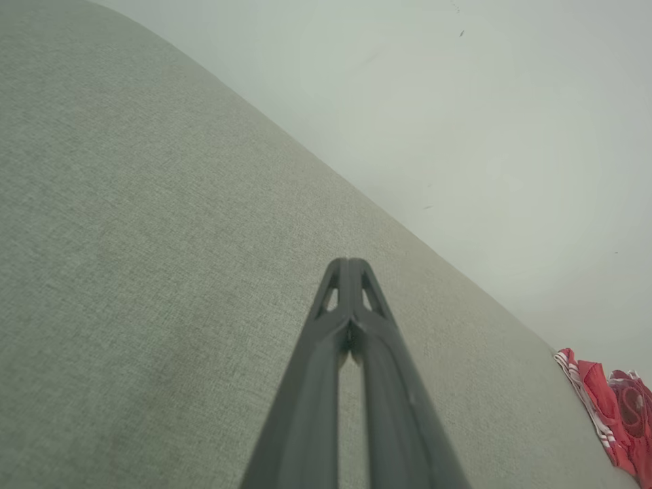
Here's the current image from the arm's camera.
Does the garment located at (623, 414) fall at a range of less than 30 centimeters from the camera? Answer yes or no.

No

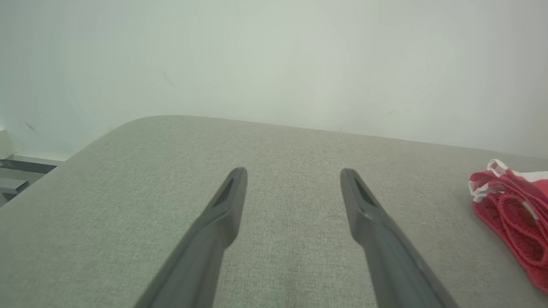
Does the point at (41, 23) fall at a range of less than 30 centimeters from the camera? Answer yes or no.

No

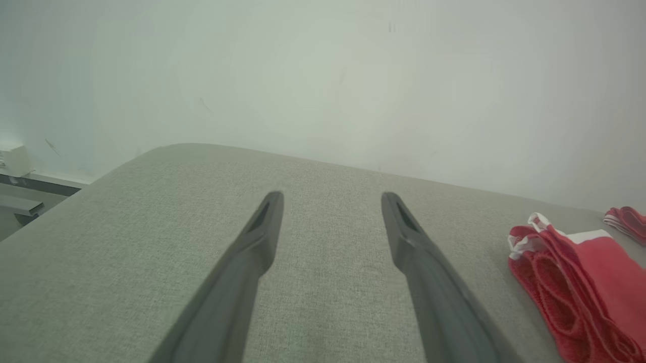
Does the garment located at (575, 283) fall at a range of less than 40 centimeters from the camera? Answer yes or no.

Yes

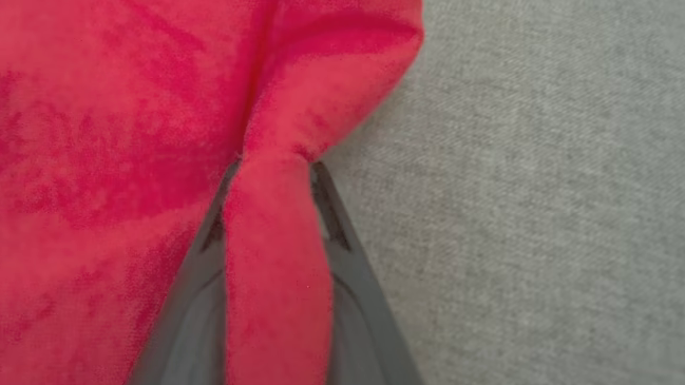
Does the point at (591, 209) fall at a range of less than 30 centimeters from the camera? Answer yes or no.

Yes

